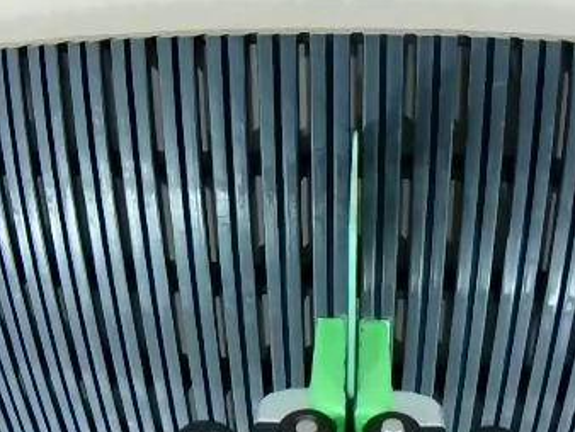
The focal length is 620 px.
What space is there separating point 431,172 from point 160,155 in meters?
0.09

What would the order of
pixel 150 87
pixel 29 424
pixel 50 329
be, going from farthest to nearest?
pixel 29 424 > pixel 50 329 > pixel 150 87

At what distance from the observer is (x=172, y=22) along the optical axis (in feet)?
0.65

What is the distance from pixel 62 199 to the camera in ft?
0.69

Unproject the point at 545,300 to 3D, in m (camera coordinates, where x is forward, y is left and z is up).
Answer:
(0.194, -0.088, -0.030)

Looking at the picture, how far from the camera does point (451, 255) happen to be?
0.20 meters

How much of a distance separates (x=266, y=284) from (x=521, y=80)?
0.357 feet

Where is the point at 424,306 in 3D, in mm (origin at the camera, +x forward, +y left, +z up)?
(202, -46, -31)

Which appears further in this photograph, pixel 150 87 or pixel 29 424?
pixel 29 424

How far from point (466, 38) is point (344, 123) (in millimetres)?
46

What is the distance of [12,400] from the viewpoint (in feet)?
0.83

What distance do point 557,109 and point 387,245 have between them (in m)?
0.07

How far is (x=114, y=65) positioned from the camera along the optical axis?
186 millimetres

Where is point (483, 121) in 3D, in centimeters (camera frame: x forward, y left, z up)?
(17.8, -6.0, 2.9)

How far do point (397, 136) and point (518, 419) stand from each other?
12.3 cm

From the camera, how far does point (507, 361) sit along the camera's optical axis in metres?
0.21

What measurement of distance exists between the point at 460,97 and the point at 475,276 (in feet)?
0.20

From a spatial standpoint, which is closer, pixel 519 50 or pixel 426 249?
pixel 519 50

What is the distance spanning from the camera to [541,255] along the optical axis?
0.19m

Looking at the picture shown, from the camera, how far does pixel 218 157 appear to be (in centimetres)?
19.3

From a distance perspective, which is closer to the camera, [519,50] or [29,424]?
[519,50]

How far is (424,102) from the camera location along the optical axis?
0.17 metres

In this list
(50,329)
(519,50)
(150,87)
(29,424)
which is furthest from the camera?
(29,424)
